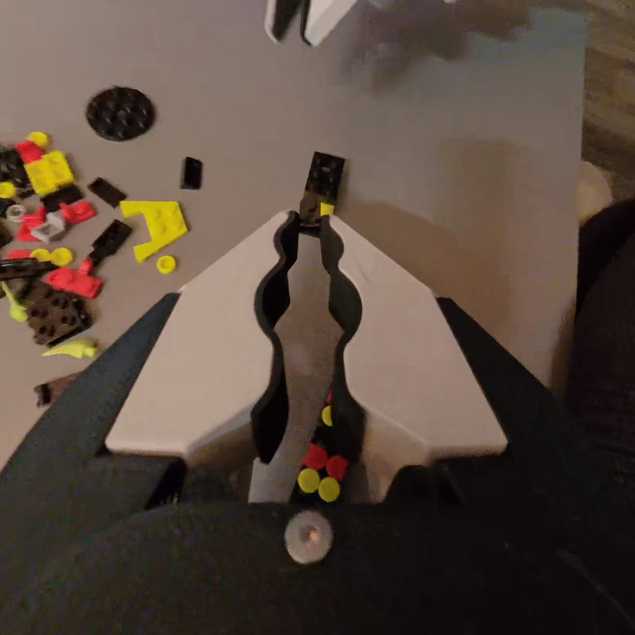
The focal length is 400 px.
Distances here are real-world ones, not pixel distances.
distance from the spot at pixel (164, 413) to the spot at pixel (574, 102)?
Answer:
11.8 in
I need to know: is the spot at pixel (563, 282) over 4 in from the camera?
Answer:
yes
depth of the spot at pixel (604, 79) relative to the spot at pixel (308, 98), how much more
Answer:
41.0 in
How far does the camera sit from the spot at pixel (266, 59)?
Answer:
8.5 in
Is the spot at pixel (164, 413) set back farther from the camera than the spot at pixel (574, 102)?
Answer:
no
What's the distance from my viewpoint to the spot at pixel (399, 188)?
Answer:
8.2 in
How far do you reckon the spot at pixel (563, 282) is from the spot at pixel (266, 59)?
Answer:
8.1 in
